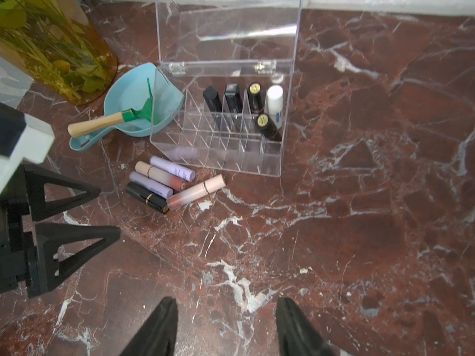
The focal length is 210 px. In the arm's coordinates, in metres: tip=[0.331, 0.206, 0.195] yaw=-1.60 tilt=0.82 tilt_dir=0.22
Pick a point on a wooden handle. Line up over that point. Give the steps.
Wooden handle: at (96, 123)
Where the gripper would land: (263, 277)
Error right in the picture ≈ -0.265 m
Error up in the picture ≈ 0.223 m
Picture right, in the arm's axes = (cos(yaw), sin(yaw)) = (cos(-1.60), sin(-1.60)) = (-0.029, -1.000)
Picture up, in the arm's axes = (-sin(yaw), cos(yaw)) = (1.000, -0.029)
Move = error right × picture right + error up × picture up = -0.265 × (-0.029, -1.000) + 0.223 × (1.000, -0.029) = (0.231, 0.259) m
New position = tip + move = (0.331, 0.206) + (0.231, 0.259) = (0.562, 0.465) m
Length of the move = √(0.231² + 0.259²) = 0.347 m
Lined up already (within 0.02 m)? 0.347 ≥ 0.02, so no
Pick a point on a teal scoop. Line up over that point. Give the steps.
Teal scoop: at (135, 96)
Where the gripper would land: (263, 277)
Error right in the picture ≈ -0.232 m
Error up in the picture ≈ 0.303 m
Picture right, in the arm's axes = (cos(yaw), sin(yaw)) = (cos(-1.60), sin(-1.60)) = (-0.029, -1.000)
Picture up, in the arm's axes = (-sin(yaw), cos(yaw)) = (1.000, -0.029)
Move = error right × picture right + error up × picture up = -0.232 × (-0.029, -1.000) + 0.303 × (1.000, -0.029) = (0.310, 0.223) m
New position = tip + move = (0.331, 0.206) + (0.310, 0.223) = (0.641, 0.429) m
Length of the move = √(0.310² + 0.223²) = 0.382 m
Lined up already (within 0.02 m)? 0.382 ≥ 0.02, so no
